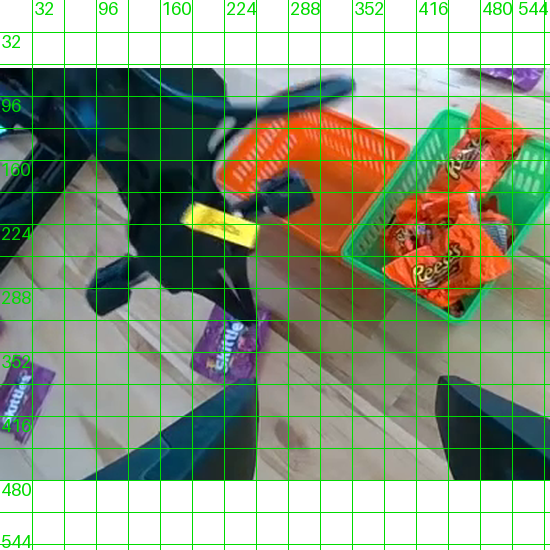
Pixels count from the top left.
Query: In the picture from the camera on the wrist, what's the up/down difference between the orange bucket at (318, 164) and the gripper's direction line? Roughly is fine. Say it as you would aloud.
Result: up: forty-three millimetres
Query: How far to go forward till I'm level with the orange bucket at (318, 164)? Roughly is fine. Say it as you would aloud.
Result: three hundred ninety-one millimetres
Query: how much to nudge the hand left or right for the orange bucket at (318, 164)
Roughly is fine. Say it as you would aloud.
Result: left: eight millimetres
